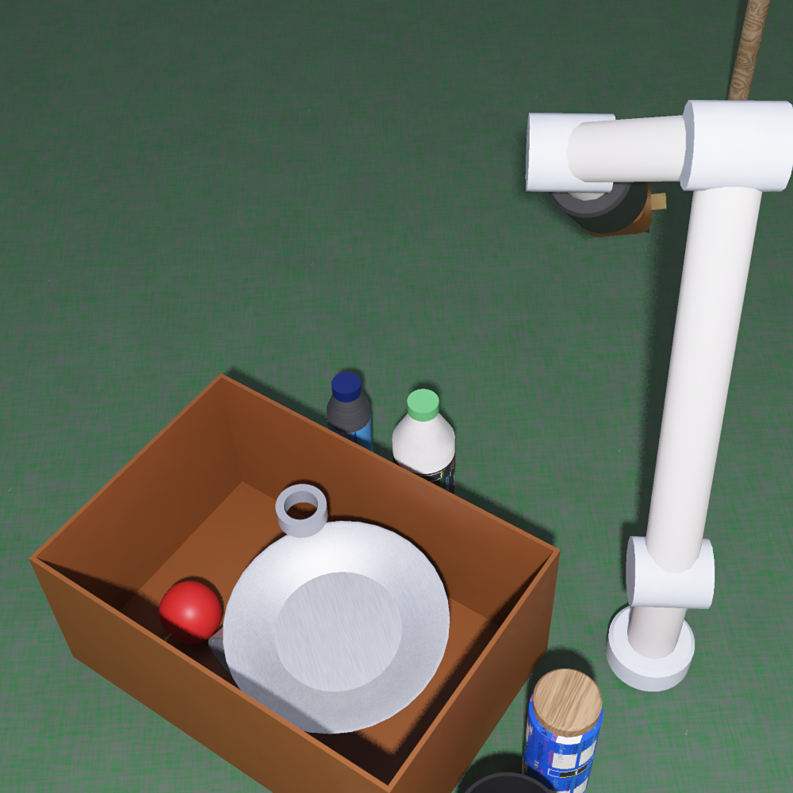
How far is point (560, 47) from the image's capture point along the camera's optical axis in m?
1.850

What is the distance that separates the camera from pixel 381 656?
42.06 inches

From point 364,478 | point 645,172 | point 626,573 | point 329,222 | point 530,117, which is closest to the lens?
point 645,172

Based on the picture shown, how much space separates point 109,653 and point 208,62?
1.063 metres

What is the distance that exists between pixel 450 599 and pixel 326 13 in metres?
1.107

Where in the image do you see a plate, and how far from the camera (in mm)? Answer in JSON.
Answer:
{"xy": [337, 627], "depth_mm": 1088}

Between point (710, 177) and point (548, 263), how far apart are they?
71.6 cm

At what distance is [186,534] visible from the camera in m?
1.254

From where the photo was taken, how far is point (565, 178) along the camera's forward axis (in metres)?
0.935

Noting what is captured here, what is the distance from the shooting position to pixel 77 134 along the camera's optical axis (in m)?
1.736

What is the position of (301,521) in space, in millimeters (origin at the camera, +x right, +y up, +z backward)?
(-87, -115, -1109)

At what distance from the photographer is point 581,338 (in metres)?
1.440

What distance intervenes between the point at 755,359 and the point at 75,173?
0.944 meters

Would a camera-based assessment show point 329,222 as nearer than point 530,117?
No

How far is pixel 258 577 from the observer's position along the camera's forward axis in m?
1.109

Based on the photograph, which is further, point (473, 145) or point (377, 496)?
point (473, 145)

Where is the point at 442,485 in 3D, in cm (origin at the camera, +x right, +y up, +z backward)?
(4.5, -8.9, -119.8)

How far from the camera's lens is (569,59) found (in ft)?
5.997
